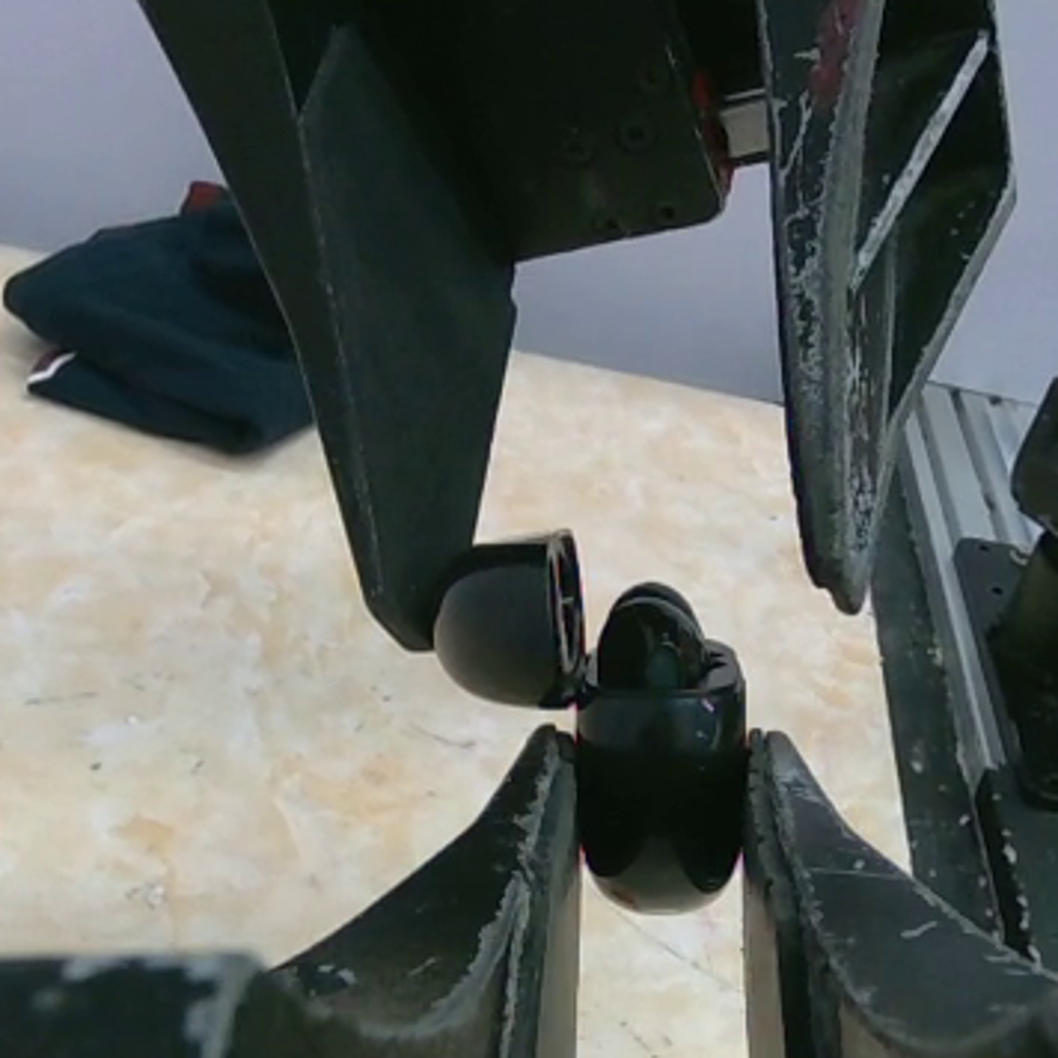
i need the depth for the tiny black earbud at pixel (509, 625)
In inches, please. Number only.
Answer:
5.2
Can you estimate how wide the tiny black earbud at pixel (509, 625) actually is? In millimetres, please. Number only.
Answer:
17
